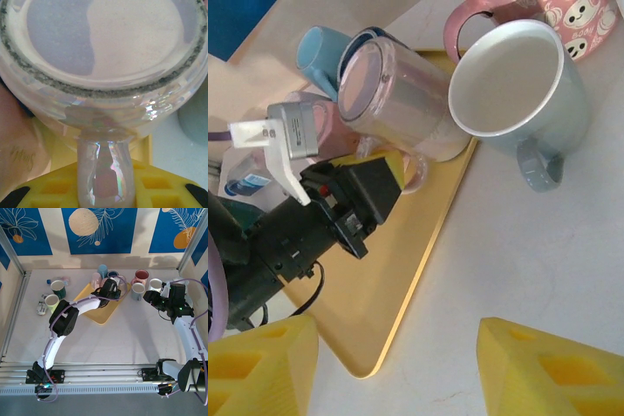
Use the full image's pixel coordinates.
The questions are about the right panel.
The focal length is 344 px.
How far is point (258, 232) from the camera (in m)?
0.260
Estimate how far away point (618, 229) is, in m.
0.249
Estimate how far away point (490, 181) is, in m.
0.330
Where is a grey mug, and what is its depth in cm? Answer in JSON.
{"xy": [518, 95], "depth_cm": 22.8}
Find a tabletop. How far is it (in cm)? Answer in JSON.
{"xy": [569, 244], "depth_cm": 27.0}
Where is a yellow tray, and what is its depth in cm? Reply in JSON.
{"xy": [410, 287], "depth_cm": 35.6}
